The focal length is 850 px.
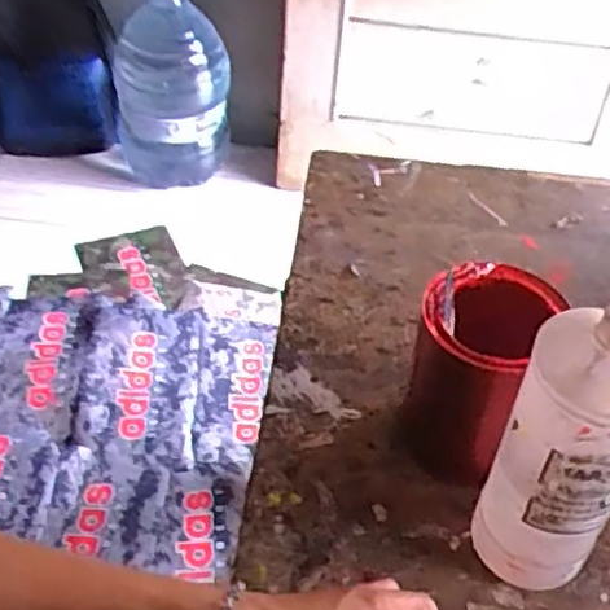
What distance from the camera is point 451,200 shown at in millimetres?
929

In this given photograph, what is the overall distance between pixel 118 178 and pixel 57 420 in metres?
0.715

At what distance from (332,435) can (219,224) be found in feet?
4.213

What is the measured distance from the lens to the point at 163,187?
1.921 metres

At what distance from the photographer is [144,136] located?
5.957 feet

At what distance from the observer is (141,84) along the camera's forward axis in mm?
1744

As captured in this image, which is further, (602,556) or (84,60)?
(84,60)

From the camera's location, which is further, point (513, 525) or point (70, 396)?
point (70, 396)

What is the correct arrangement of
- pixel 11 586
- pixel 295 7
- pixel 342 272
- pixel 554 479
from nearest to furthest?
pixel 11 586, pixel 554 479, pixel 342 272, pixel 295 7

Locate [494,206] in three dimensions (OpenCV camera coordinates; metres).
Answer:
(0.213, -0.111, 0.950)

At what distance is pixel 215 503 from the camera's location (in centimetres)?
131.5

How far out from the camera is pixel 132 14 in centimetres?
168.7

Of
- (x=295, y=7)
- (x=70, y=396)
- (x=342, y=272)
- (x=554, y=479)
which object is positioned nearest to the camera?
(x=554, y=479)

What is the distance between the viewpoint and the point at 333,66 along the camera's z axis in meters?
1.789

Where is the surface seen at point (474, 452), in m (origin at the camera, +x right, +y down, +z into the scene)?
(0.129, 0.113, 0.639)

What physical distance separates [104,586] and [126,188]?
5.111ft

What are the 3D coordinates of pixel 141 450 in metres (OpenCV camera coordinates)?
(-0.261, 0.232, 1.361)

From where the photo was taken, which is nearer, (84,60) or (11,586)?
(11,586)

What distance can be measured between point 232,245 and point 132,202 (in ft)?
0.779

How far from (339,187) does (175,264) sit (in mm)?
852

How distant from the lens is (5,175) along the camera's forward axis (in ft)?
6.024

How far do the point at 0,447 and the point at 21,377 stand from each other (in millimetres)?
149

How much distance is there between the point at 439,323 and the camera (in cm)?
58.8
